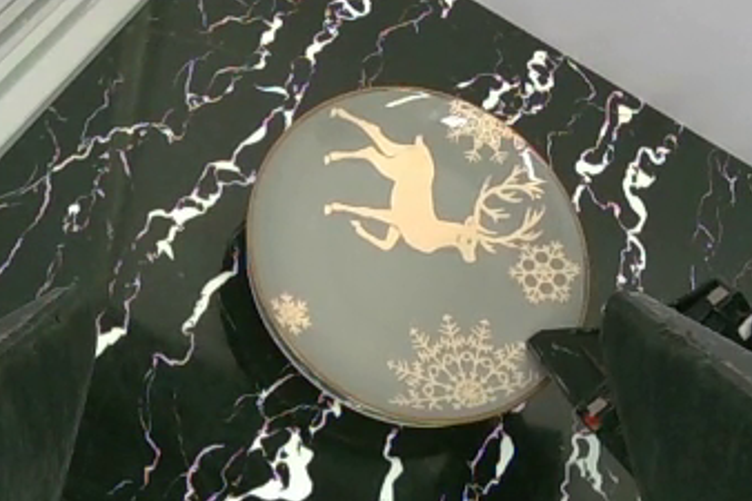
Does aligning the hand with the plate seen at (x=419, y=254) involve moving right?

Yes.

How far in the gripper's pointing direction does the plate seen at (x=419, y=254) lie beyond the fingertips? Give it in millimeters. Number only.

238

